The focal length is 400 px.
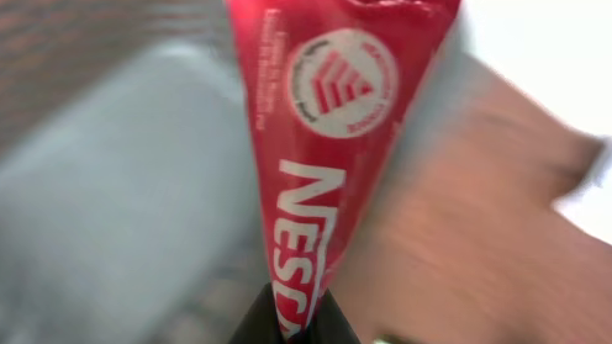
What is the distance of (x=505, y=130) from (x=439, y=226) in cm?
20.5

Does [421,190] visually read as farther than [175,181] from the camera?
Yes

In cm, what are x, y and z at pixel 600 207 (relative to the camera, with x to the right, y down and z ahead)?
(38.8, 4.7, 54.1)

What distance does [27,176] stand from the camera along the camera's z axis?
1.239 feet

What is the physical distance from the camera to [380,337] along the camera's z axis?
1.513 ft

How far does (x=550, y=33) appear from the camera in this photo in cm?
54.5

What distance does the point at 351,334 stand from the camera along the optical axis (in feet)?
0.226

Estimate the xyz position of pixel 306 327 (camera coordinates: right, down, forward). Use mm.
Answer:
(0, 28, 72)

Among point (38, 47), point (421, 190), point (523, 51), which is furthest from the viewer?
point (523, 51)

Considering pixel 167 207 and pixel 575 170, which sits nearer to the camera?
pixel 167 207

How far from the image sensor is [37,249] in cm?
36.2

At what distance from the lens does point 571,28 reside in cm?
52.6

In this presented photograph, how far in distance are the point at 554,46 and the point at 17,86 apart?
64.2 cm

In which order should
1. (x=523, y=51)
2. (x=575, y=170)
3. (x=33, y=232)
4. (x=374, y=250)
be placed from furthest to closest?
(x=575, y=170), (x=523, y=51), (x=374, y=250), (x=33, y=232)

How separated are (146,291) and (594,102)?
64.2cm

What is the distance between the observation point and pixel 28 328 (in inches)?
13.46

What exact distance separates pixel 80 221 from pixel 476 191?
1.614 ft

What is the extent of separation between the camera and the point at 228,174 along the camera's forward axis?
0.437 meters

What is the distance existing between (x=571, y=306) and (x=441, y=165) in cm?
25.5

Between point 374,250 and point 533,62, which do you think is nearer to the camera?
point 374,250

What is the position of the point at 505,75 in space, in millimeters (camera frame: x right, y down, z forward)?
(309, -150, 629)

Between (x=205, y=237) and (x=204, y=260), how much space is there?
2.4 cm

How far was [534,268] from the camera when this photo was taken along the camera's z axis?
0.554 meters
